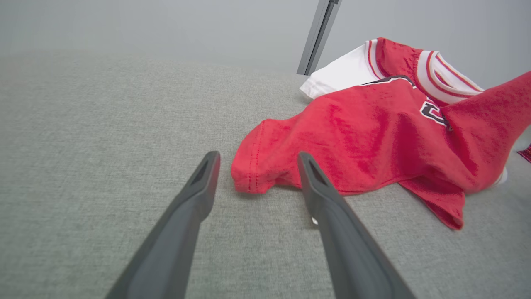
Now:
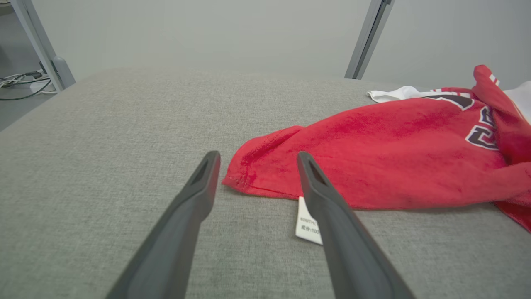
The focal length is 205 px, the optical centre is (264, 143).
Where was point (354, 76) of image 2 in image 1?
[306, 72]
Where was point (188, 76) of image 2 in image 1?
[112, 60]
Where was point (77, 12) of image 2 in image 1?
out of view
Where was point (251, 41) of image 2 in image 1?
[200, 31]
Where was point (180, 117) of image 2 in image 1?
[85, 103]
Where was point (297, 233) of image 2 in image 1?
hidden
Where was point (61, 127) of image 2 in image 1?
out of view
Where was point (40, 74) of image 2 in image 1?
out of view
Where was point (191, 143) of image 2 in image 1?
[87, 130]
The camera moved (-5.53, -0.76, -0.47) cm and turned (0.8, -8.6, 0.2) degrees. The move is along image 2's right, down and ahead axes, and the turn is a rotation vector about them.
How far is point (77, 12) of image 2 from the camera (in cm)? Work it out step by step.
Same point in image 1: out of view, so can't triangulate
Estimated depth ≈ 56.9 cm
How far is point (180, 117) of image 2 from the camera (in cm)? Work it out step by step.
Same point in image 1: (85, 103)
Lens distortion: too large to triangulate
Estimated depth ≈ 23.5 cm
